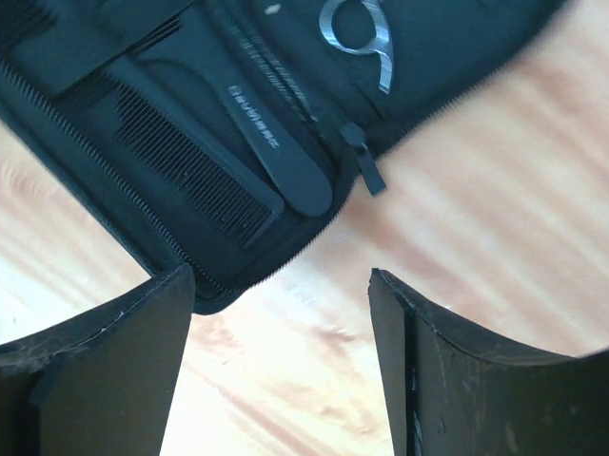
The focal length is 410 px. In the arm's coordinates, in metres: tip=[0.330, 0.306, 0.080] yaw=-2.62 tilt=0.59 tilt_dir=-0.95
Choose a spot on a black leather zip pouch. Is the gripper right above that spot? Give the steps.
Black leather zip pouch: at (209, 111)
Where the gripper would land: (289, 243)
Error right in the image ≈ -0.034 m
Error up in the image ≈ 0.058 m
Image right, in the arm's axes = (cos(yaw), sin(yaw)) = (cos(-2.62), sin(-2.62)) = (-0.867, -0.498)
Image up, in the arm's axes = (-sin(yaw), cos(yaw)) = (0.498, -0.867)
Move = error right × image right + error up × image up = -0.034 × (-0.867, -0.498) + 0.058 × (0.498, -0.867) = (0.058, -0.033) m
Target = tip + move = (0.330, 0.306) + (0.058, -0.033) = (0.388, 0.273) m
Distance to move = √(0.058² + (-0.033)²) = 0.067 m
Lined up (within 0.02 m)? 0.067 ≥ 0.02, so no
